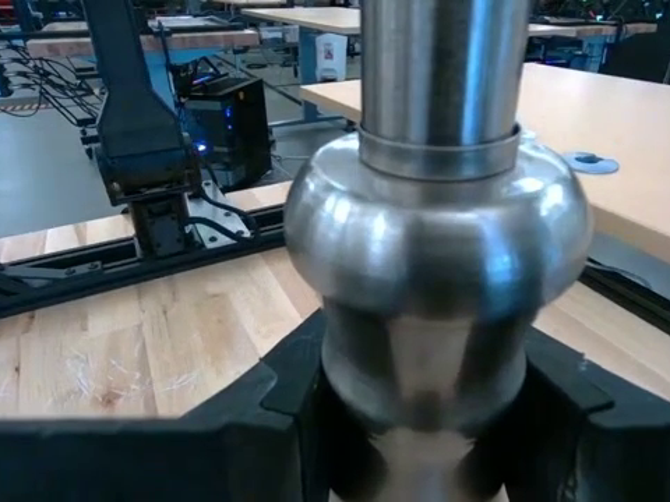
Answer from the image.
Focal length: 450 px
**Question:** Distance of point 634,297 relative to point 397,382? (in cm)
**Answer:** 43.7

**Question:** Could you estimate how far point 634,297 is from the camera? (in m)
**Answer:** 0.405

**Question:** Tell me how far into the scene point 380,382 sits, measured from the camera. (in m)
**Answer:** 0.066

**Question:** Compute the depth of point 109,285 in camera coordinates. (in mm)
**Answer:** 473

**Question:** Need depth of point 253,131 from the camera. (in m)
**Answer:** 2.570

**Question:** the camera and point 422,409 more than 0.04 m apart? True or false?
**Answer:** true

